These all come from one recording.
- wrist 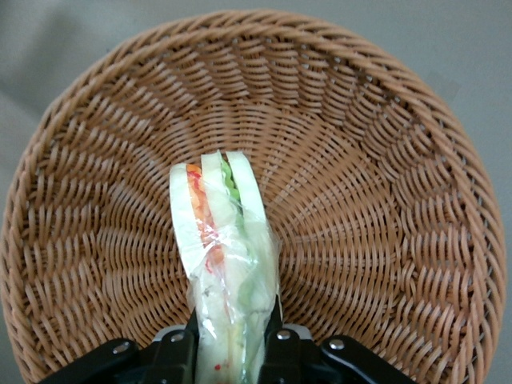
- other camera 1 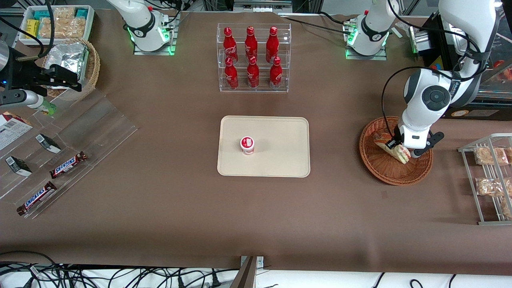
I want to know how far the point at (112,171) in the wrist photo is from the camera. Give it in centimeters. 23.0
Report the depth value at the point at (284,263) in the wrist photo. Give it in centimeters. 22.0
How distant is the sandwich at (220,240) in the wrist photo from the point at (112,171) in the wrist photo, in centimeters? 12.9
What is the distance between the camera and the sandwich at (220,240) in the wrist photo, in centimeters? 14.6
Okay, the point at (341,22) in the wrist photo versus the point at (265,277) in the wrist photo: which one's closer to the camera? point at (265,277) in the wrist photo
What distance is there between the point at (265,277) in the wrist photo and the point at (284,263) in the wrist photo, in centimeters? 8.0
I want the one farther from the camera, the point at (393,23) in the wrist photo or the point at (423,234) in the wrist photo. point at (393,23) in the wrist photo
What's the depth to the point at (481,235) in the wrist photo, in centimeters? 16.3
